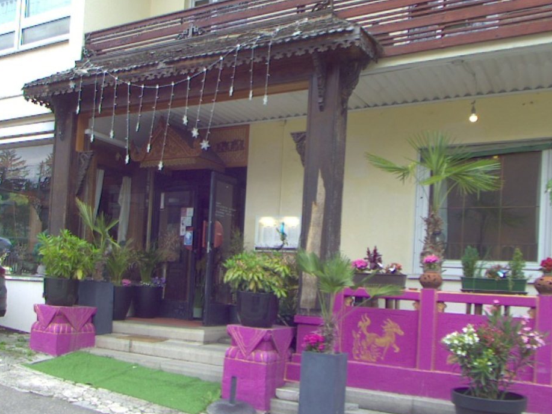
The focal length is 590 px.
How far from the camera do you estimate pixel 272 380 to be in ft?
19.6

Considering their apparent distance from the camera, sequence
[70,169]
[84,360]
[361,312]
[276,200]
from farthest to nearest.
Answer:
[276,200] > [70,169] > [84,360] > [361,312]

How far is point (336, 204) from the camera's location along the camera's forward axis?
21.4 ft

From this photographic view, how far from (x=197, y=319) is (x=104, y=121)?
349 centimetres

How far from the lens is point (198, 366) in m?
6.90

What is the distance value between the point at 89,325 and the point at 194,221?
354 cm

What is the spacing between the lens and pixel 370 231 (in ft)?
26.5

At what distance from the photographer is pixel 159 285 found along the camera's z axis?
915 centimetres

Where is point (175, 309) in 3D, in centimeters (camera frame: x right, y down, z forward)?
(-163, 159, 939)

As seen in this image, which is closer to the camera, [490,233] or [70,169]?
[70,169]

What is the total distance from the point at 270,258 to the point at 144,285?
2.83 m

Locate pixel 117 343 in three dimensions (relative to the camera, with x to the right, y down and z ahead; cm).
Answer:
(-213, 175, 768)

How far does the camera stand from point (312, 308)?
6328 mm

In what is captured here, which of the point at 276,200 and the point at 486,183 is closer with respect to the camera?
the point at 486,183

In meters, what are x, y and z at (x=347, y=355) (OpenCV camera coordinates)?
(0.74, 1.50, 6.20)

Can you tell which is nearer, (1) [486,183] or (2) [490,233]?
(1) [486,183]

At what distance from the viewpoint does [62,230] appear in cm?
763

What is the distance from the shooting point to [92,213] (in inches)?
328

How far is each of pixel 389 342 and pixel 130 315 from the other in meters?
4.79

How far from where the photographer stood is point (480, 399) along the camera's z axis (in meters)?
4.85

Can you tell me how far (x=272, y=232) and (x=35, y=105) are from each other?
4.06 meters

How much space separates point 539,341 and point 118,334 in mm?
5485

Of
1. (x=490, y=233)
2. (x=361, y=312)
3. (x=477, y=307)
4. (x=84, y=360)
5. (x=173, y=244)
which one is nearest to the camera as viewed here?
(x=477, y=307)
